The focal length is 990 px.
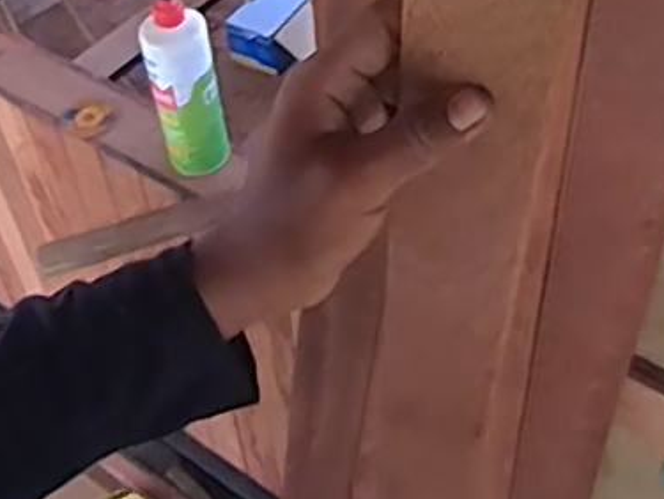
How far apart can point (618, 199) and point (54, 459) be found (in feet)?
1.12

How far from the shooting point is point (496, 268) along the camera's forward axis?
0.46 meters

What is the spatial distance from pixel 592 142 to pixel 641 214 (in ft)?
0.18

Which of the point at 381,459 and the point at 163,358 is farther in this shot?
the point at 381,459

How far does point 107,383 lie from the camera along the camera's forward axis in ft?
1.40

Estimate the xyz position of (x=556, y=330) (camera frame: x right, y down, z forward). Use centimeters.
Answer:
(15.6, 5.5, 69.4)

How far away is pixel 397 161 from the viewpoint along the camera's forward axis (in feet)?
1.26

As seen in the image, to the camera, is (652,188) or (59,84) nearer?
(652,188)

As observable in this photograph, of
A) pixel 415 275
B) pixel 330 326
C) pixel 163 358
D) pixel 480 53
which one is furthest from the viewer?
pixel 330 326

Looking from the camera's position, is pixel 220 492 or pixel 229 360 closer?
pixel 229 360

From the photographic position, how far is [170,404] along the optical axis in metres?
0.45

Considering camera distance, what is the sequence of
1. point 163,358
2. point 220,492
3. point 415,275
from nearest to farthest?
point 163,358 → point 415,275 → point 220,492

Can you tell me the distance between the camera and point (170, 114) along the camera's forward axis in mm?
1037

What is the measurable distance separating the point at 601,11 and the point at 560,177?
0.12 m

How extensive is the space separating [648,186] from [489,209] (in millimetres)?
165

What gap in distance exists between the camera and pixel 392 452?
0.64 metres

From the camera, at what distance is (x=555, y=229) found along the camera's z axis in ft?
2.06

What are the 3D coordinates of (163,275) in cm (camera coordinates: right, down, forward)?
(-7.2, 1.1, 42.2)

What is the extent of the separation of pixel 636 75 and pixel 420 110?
174 millimetres

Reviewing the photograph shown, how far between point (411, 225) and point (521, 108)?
0.10 m

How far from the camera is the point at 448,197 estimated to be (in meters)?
0.43

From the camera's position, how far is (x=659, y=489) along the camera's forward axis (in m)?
0.82

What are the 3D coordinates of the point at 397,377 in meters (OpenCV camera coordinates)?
(0.037, 0.072, 0.569)
